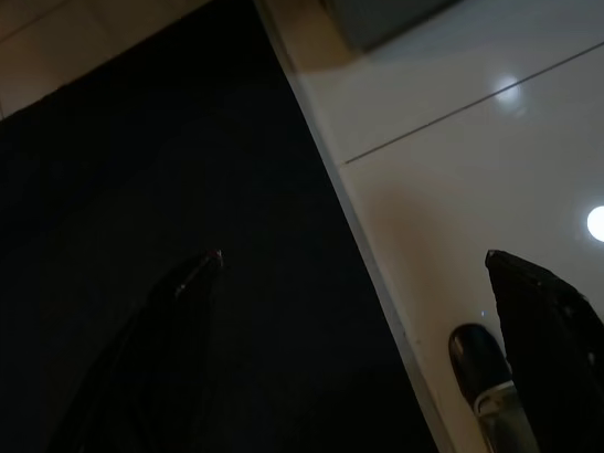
Question: Say the depth of the spot at 409,155. Use mm.
Answer: 672

Question: Give me the direct distance from the spot at 400,218 to the spot at 409,155. Use mm.
Answer: 99

Question: Of the spot at 104,10 and the spot at 349,229, which lies nearer to the camera?
Answer: spot at 349,229

Question: How far is the spot at 108,37 from where the picture was taken? Use mm.
Answer: 873

Question: Compute the depth of the spot at 445,345 in camera coordinates. Use mm.
Answer: 620

Question: Measure the straight-line distance from the spot at 104,10 to the spot at 278,235. Use mm.
Answer: 597

